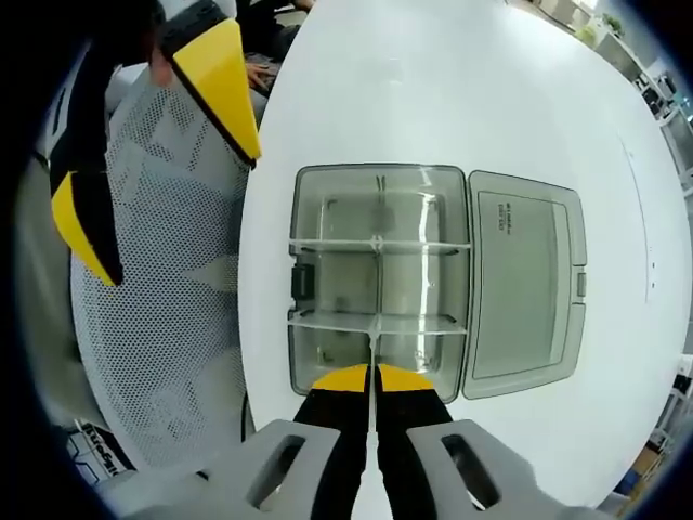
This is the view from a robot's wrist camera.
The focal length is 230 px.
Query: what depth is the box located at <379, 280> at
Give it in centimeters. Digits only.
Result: 18.3
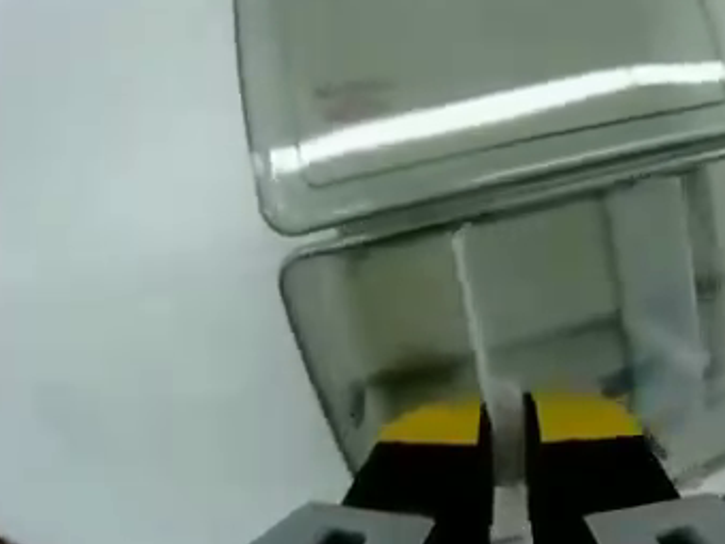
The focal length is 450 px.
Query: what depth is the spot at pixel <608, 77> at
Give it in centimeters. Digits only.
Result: 11.6
